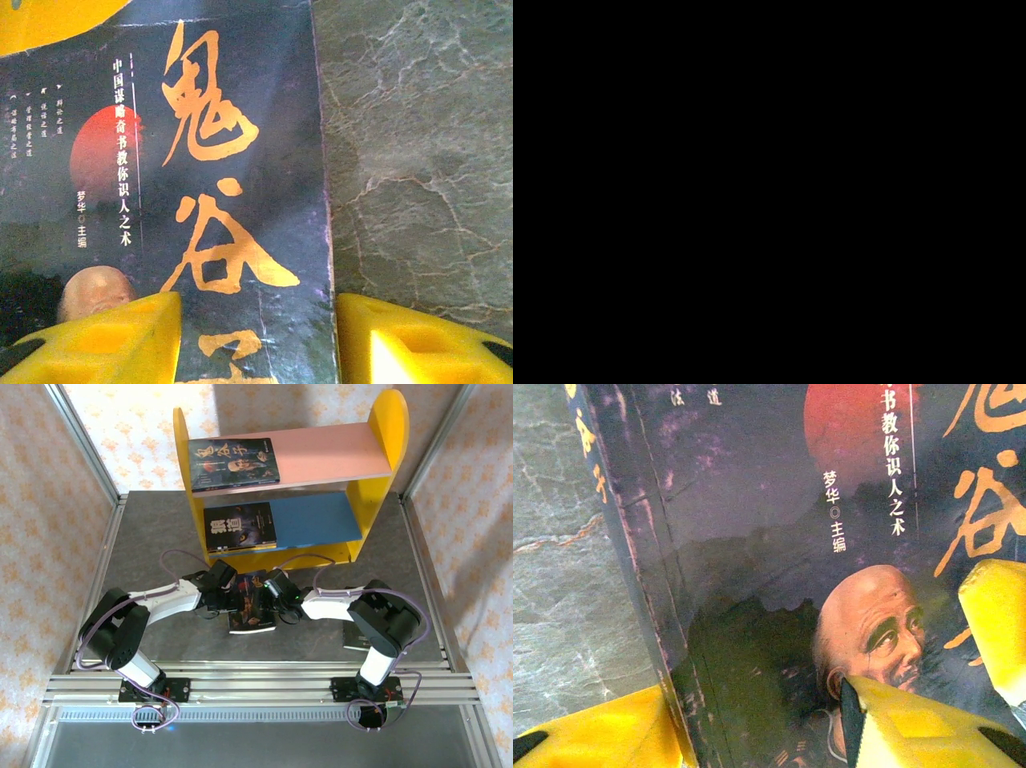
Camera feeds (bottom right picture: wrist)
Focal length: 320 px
How far ahead of the fingertips is the book at x=752, y=504, measured along the gripper's pointing direction?
6 millimeters.
How should the TCP move vertically in its camera image, up or down, to point straight at the book at x=752, y=504?
A. up
B. down
A.
how much left or right till im lined up with the book at x=752, y=504
Left 4 millimeters.
